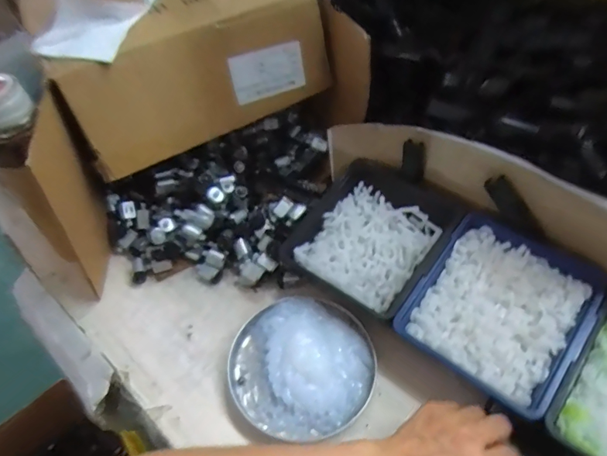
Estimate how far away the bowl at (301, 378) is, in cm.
44.2
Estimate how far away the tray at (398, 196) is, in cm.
49.5
